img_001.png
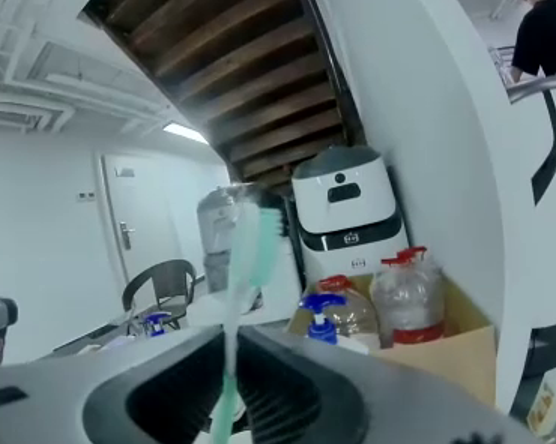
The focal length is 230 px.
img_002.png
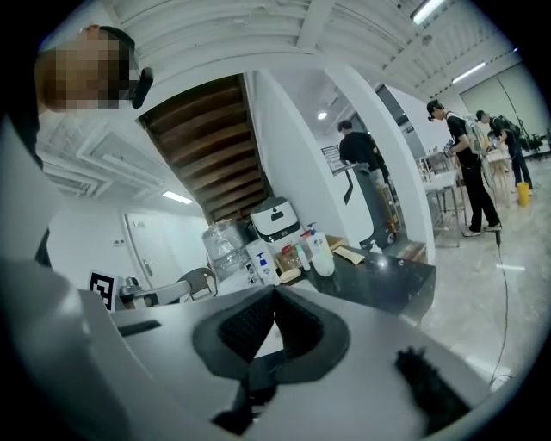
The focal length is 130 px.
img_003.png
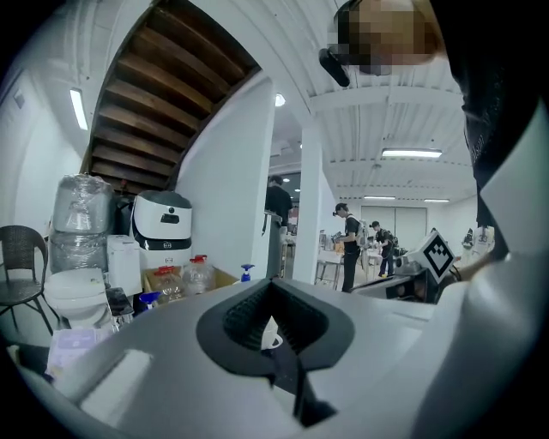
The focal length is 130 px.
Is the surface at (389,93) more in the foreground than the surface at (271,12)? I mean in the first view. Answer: yes
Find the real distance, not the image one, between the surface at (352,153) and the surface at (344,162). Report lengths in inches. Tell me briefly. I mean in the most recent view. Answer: Straight line: 15.6 in.
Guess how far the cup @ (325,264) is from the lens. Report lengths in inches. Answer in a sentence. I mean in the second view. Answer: That's 18.5 in.
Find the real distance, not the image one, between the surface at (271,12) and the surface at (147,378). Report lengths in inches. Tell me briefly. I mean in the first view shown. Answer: About 69.2 in apart.
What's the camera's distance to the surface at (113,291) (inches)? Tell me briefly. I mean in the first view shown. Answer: Maybe 76.9 in.
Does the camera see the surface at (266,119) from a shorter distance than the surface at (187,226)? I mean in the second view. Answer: yes
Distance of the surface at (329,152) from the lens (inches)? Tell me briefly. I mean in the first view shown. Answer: About 45.5 in.
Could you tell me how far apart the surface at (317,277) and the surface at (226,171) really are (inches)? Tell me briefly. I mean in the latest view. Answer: Best guess: 96.3 in.
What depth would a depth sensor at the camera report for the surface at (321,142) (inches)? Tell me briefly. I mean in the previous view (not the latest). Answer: Depth: 267.3 in.
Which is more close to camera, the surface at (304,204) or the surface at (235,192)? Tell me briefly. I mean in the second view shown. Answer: Looks like the surface at (304,204).
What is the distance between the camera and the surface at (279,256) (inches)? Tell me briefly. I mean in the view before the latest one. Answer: 53.6 in, roughly.
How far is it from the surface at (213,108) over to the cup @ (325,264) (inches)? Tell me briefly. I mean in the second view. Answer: Around 77.8 in.
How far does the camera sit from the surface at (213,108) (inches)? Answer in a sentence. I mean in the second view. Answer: I'd say 47.5 in.
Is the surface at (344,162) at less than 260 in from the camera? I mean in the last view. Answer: yes
